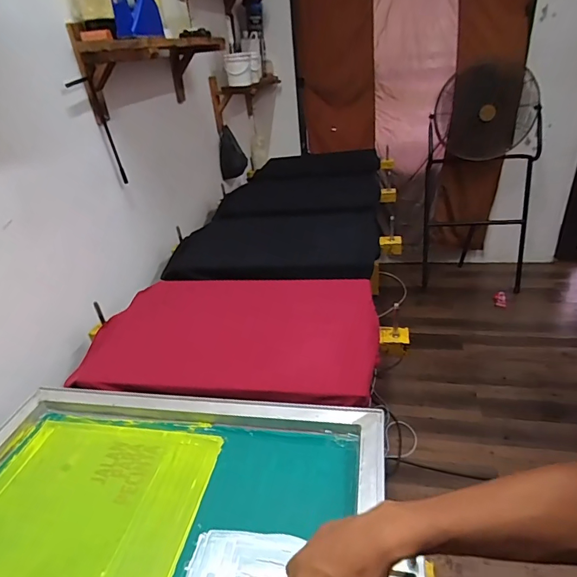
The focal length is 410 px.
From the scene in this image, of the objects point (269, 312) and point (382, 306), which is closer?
point (269, 312)

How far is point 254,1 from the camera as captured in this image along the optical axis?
2.041m

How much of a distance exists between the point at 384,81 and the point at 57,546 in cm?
241.1

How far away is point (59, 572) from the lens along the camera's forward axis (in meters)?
0.537

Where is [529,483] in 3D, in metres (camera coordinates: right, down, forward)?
(0.214, 0.174, 0.367)

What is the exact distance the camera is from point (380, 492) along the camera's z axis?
561 millimetres

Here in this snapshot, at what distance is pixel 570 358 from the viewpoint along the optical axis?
201.2 centimetres

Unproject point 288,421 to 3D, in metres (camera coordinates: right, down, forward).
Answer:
(0.000, 0.221, 0.685)

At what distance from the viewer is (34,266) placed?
102.5 centimetres

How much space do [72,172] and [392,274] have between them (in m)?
2.174

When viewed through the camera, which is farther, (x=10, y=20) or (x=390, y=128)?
(x=390, y=128)

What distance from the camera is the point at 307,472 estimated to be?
62.4 cm

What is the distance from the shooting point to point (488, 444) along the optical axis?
5.337 feet

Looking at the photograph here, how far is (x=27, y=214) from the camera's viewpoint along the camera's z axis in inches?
38.68

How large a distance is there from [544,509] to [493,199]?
2.415 meters

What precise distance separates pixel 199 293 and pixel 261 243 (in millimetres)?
726

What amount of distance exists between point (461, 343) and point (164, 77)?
1833 millimetres

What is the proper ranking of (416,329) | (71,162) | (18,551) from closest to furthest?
(18,551) < (71,162) < (416,329)

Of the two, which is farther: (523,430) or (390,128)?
(390,128)

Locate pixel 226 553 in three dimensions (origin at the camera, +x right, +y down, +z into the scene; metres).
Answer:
(-0.080, 0.340, 0.529)

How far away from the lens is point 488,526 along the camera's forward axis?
1.143 feet

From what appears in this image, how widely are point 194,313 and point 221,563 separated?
64.2cm

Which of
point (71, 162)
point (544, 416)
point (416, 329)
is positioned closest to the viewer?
point (71, 162)
